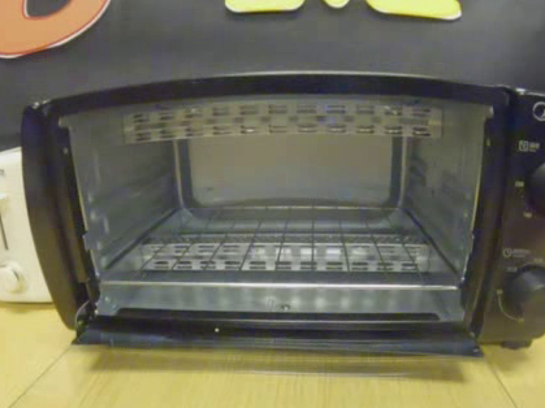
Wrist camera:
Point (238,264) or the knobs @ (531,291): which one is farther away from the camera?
point (238,264)

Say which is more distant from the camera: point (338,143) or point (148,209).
point (338,143)

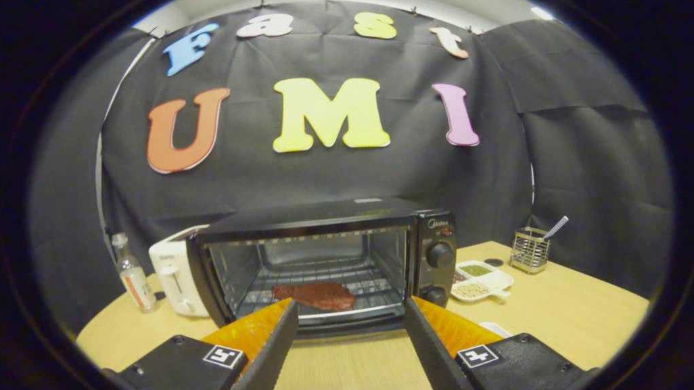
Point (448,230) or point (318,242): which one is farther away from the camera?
point (318,242)

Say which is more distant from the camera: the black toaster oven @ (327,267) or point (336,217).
black toaster oven @ (327,267)

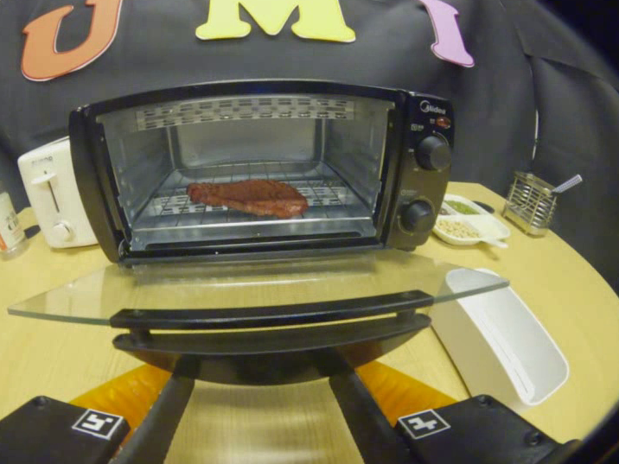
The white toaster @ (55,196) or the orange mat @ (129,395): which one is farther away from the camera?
white toaster

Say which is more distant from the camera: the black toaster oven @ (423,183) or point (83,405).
black toaster oven @ (423,183)

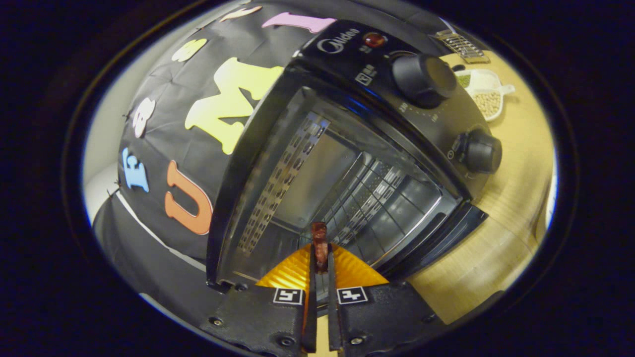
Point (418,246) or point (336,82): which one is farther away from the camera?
point (418,246)

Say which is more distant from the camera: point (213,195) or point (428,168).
point (213,195)

